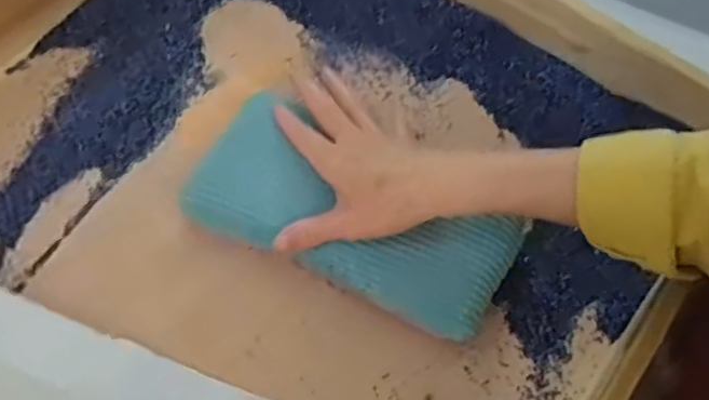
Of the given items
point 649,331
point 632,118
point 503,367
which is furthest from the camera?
point 632,118

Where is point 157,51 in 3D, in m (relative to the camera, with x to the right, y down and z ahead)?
(-0.186, -0.139, 0.630)

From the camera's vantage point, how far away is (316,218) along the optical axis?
1.551ft

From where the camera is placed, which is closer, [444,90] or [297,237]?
[297,237]

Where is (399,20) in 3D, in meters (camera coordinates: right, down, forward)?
(0.043, -0.169, 0.638)

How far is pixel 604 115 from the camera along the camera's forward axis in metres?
0.584

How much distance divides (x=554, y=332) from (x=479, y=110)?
206mm

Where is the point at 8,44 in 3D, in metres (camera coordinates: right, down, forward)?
(-0.319, -0.142, 0.614)

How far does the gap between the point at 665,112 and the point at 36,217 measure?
0.531 metres

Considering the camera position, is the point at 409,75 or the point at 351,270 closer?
the point at 351,270

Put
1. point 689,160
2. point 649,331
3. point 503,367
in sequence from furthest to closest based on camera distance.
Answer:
point 503,367, point 649,331, point 689,160

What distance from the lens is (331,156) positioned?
19.48 inches

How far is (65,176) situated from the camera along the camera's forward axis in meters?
0.562

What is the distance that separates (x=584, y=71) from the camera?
0.599m

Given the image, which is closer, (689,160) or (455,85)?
(689,160)

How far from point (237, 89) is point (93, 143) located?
0.134m

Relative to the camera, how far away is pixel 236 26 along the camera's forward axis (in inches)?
25.63

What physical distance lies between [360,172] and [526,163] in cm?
11.3

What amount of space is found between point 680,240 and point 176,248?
1.161ft

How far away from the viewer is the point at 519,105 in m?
0.591

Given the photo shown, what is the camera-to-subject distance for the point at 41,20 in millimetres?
626

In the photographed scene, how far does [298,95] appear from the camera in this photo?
53.5 centimetres

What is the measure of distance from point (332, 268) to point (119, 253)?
17.2 centimetres
